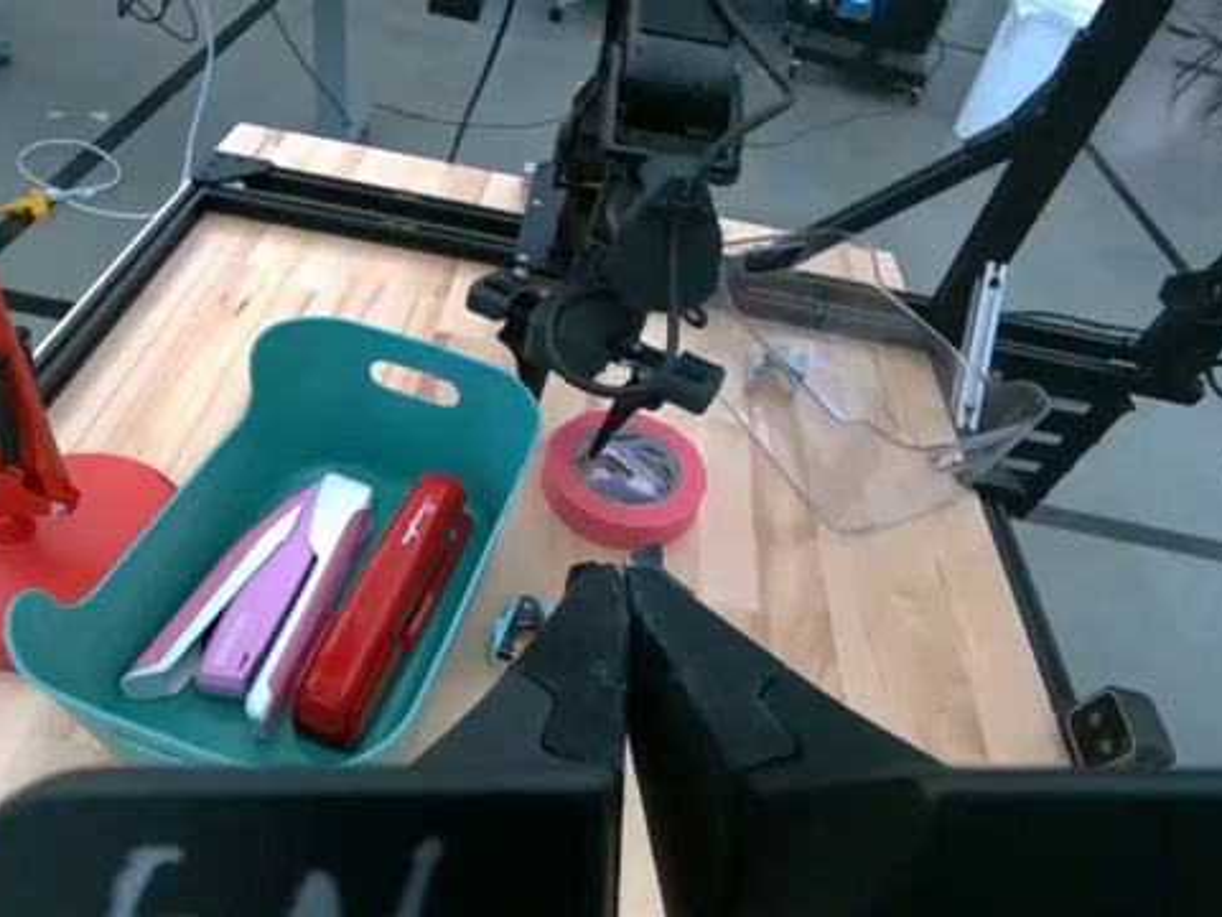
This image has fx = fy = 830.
The red tape roll near x=614, y=523 doesn't move. Which way, right or left, does the pink stapler near x=266, y=589 need to travel in the image to reach it? right
Is the red stapler near x=378, y=625 under 2 centimetres wide? Answer yes or no. no
To put the red stapler near x=378, y=625 where the red tape roll near x=614, y=523 is, should it go right or left in the photo? right
